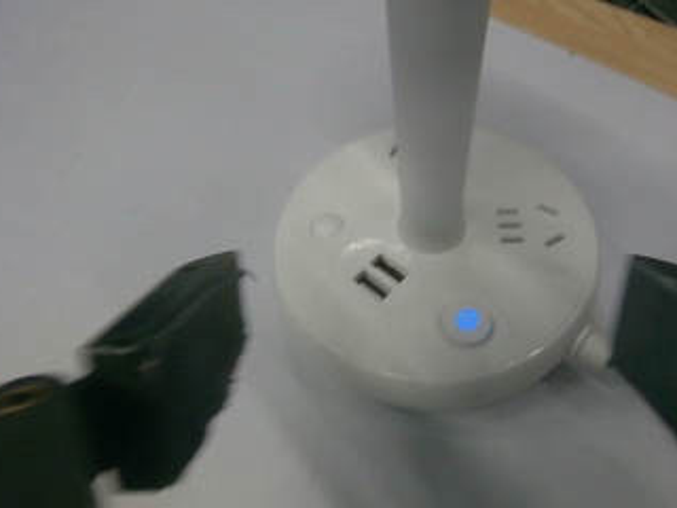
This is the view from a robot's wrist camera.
Q: How wide must the gripper open to fit around the round button at [466, 318]?
A: 0.6 inches
Q: What's the camera's distance to the round button at [466, 318]?
A: 5.6 inches
